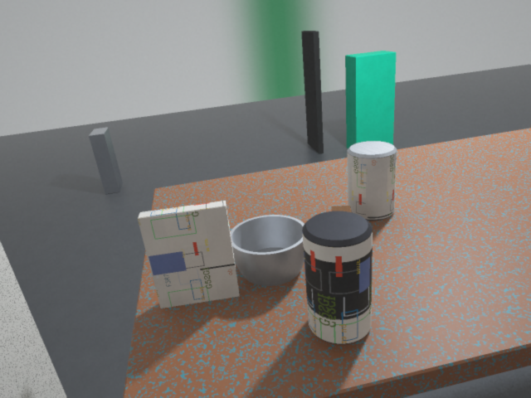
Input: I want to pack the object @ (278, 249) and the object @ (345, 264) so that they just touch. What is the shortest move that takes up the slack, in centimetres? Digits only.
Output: 5
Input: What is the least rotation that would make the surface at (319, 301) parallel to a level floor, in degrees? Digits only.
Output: 90
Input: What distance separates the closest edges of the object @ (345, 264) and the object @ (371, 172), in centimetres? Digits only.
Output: 20
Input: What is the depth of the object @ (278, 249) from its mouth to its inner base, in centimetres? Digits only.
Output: 5
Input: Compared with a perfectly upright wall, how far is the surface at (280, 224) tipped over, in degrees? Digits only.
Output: 3
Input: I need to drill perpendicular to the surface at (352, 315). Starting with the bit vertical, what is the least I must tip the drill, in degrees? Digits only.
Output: 90
